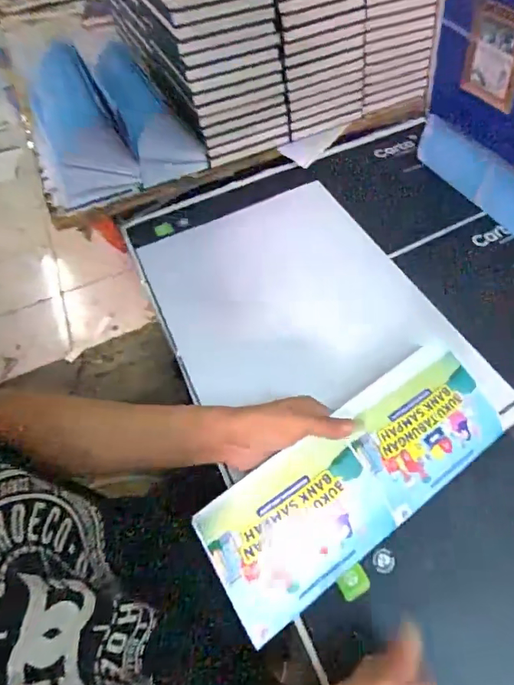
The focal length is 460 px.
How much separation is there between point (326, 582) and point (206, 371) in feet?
1.069

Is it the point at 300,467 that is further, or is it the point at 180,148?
the point at 180,148

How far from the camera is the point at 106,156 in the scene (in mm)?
752

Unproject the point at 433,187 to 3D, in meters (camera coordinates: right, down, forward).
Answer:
(0.323, -0.284, 0.760)

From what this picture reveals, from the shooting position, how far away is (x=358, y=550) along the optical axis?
441 millimetres

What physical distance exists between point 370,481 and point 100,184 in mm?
615

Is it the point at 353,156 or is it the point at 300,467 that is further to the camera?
the point at 353,156

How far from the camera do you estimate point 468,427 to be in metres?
0.469

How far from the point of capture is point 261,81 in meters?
0.703

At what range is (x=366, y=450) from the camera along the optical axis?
0.457 metres

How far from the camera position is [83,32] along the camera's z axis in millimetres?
1276

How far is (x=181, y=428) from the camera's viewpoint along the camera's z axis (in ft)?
1.506

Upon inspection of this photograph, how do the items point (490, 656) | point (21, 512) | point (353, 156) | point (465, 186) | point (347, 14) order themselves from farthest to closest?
point (353, 156), point (465, 186), point (347, 14), point (490, 656), point (21, 512)

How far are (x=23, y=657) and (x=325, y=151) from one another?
79.1 cm

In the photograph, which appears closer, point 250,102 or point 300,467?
point 300,467

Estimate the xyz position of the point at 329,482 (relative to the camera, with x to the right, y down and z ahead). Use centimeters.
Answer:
(7.4, 12.9, 45.1)

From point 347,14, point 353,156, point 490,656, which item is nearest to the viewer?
point 490,656

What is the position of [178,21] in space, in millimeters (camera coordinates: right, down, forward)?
(-103, -438, 599)

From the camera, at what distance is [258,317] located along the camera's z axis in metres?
0.687

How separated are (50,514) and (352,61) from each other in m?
0.771

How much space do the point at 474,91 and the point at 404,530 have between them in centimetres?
72.1

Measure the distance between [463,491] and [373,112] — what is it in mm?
700

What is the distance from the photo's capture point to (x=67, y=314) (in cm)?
206.8
